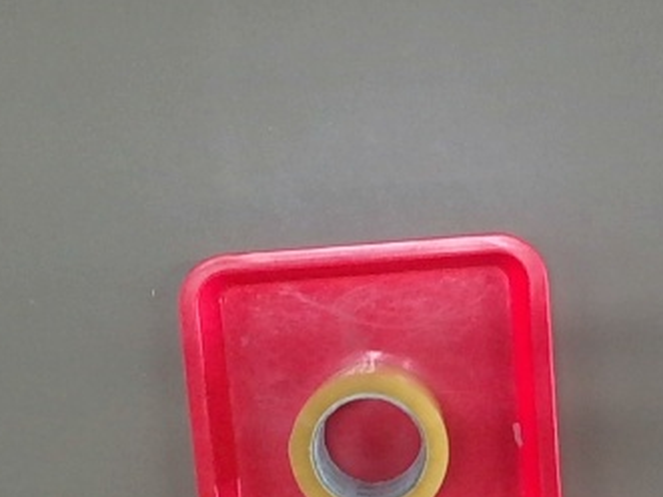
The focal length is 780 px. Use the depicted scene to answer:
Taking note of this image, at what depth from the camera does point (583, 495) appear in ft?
1.86

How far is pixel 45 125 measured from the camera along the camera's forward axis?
2.004ft

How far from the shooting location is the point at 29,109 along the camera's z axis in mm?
612

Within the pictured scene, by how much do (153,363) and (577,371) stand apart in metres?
0.32

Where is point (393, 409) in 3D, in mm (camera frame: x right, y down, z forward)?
(48, 123, 582)

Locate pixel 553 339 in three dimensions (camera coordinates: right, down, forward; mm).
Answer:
(167, 69, 567)

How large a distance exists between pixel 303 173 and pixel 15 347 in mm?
258

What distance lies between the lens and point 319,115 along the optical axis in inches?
23.08

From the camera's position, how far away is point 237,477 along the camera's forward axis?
595mm

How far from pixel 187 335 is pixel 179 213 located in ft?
0.31

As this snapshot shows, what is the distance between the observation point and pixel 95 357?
610 mm

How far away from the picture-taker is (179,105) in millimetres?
599

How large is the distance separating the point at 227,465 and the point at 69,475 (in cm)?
12.7

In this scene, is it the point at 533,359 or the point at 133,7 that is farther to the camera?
the point at 133,7

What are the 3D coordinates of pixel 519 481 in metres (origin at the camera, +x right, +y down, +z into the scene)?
(0.144, 0.179, 0.572)

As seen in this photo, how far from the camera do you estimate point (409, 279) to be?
0.58 m

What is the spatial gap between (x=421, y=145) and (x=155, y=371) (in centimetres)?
26.5

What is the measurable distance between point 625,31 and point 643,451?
1.036 feet

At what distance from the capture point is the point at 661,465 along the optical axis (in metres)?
0.56
